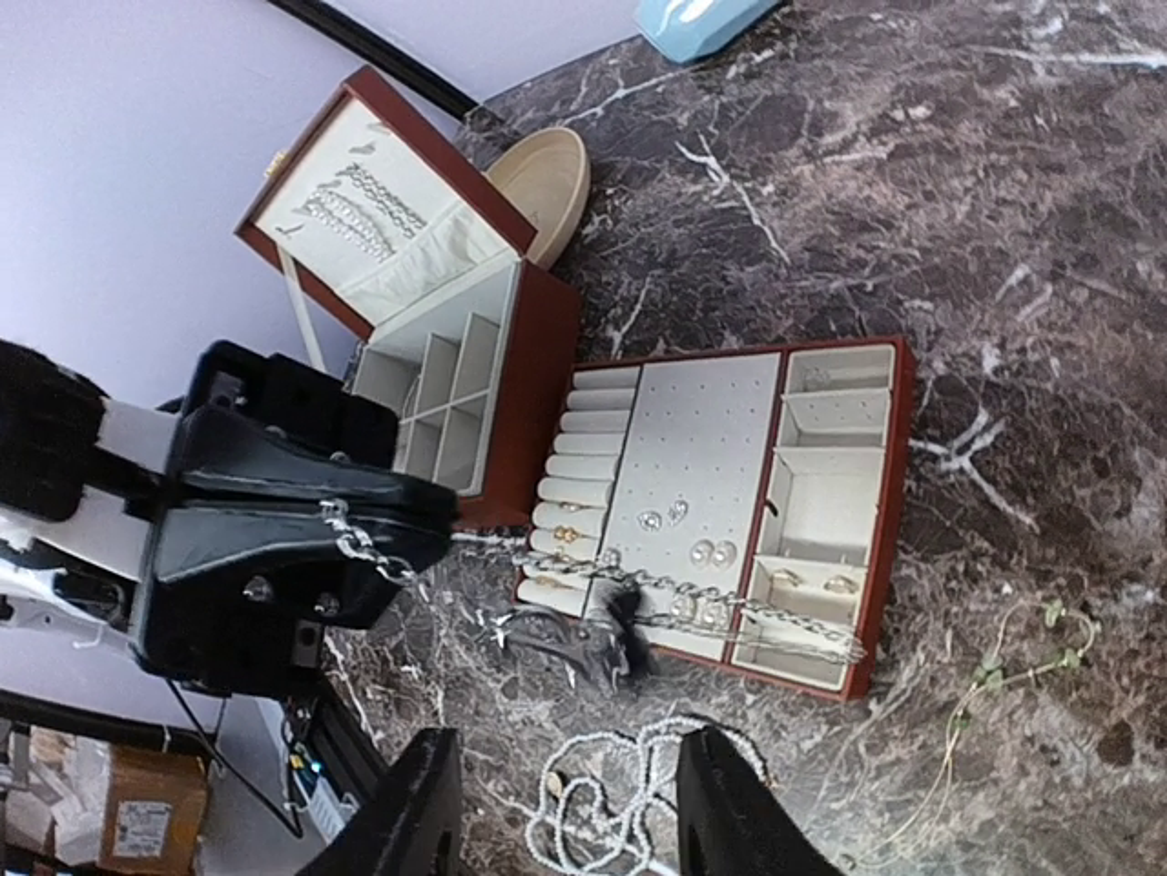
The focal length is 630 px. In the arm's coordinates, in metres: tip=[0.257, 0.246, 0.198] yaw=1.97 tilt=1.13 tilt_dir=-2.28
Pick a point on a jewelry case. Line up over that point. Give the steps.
Jewelry case: at (374, 218)
Where the gripper would land: (890, 723)
Offset right in the image ~ -0.250 m
Offset up in the image ~ 0.367 m
Image right, in the arm's axes = (cos(yaw), sin(yaw)) = (cos(1.97), sin(1.97)) = (-0.389, 0.921)
Image up, in the arm's axes = (-sin(yaw), cos(yaw)) = (-0.921, -0.389)
Move = offset right * image right + offset up * image up = -0.250 * (-0.389, 0.921) + 0.367 * (-0.921, -0.389) = (-0.241, -0.373) m
New position = tip + move = (0.257, 0.246) + (-0.241, -0.373) = (0.016, -0.127) m
Distance to move = sqrt((-0.241)**2 + (-0.373)**2) = 0.444 m
Lined up to begin with (within 0.02 m)? 0.444 >= 0.02, so no
